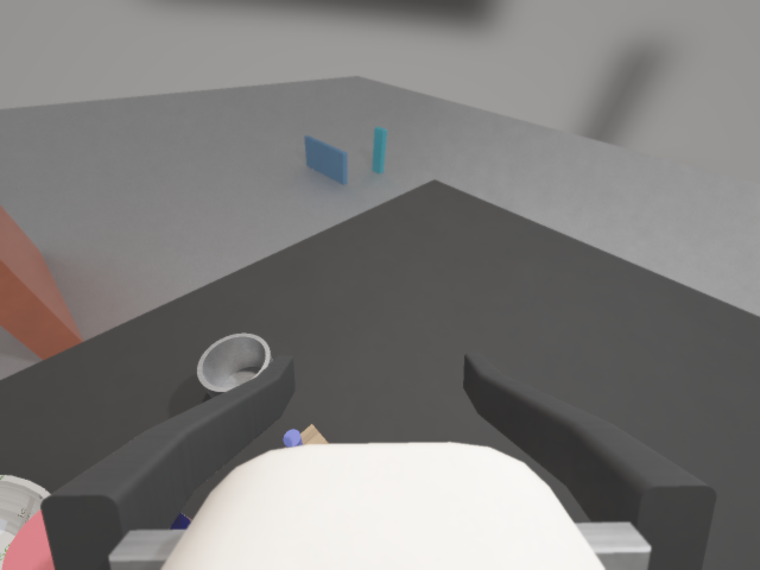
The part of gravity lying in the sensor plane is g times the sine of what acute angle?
Approx. 47 deg
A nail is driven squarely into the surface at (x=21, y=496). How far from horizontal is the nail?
Approx. 47 deg
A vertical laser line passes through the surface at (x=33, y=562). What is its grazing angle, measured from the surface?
Approx. 90 deg
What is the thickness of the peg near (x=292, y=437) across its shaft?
Approx. 0.4 inches
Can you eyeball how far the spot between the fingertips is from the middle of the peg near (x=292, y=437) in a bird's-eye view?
Approx. 1.8 inches
